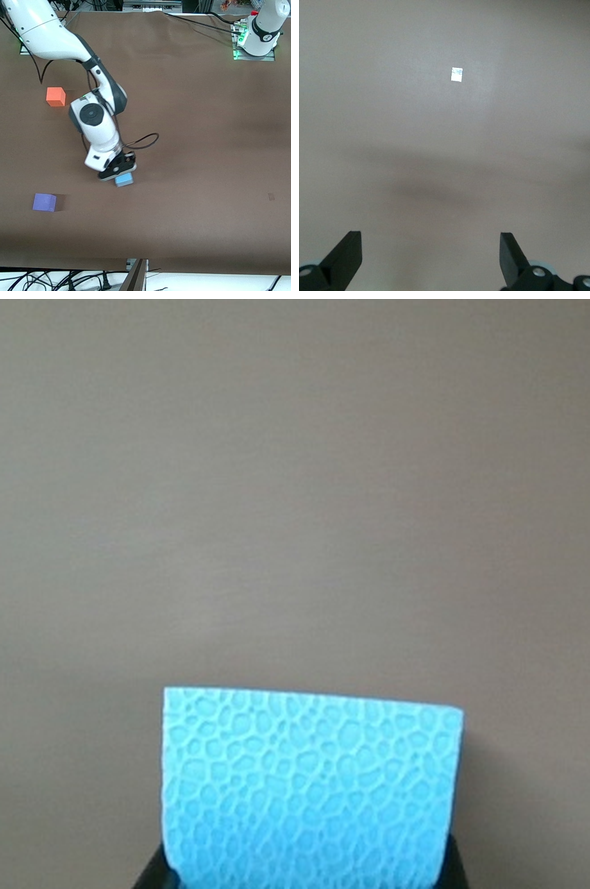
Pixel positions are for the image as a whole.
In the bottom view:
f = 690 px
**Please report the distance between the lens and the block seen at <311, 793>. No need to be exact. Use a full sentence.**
Along the camera's viewing axis, the block seen at <311, 793> is 13 centimeters out.

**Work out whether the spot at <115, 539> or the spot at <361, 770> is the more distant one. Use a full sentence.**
Of the spot at <115, 539> and the spot at <361, 770>, the one with the larger depth is the spot at <115, 539>.

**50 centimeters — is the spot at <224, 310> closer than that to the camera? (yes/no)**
Yes.

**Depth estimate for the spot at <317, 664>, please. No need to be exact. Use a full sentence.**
The estimated depth of the spot at <317, 664> from the camera is 22 centimeters.

